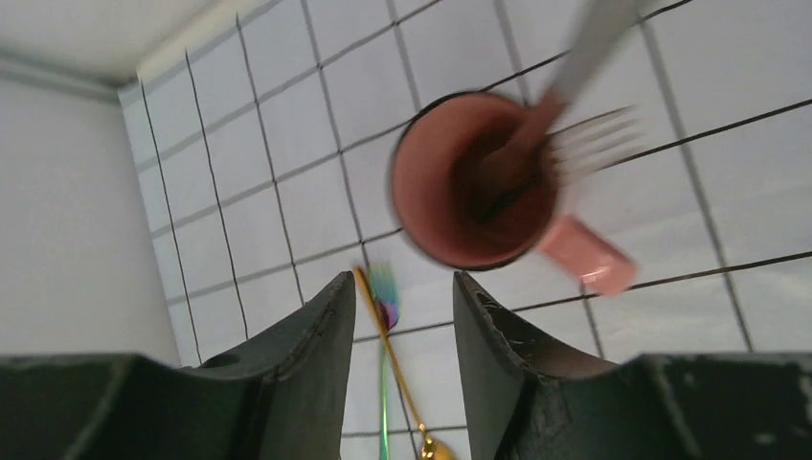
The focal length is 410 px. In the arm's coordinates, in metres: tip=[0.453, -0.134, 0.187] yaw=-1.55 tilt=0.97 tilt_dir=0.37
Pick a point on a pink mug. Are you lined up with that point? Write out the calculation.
Pink mug: at (450, 192)
Spot straight below the gripper: (510, 256)
Gap right in the picture: about -0.020 m
Gap up in the picture: about 0.042 m
Picture right, in the arm's axes = (cos(yaw), sin(yaw)) = (cos(-1.55), sin(-1.55)) = (0.021, -1.000)
Picture up, in the arm's axes = (-sin(yaw), cos(yaw)) = (1.000, 0.021)
Move = gap right * picture right + gap up * picture up = -0.020 * (0.021, -1.000) + 0.042 * (1.000, 0.021) = (0.042, 0.021) m
New position = tip + move = (0.453, -0.134) + (0.042, 0.021) = (0.495, -0.113) m
Length of the move = sqrt(0.042^2 + 0.021^2) = 0.047 m
Lined up (within 0.02 m)? 0.047 >= 0.02, so no
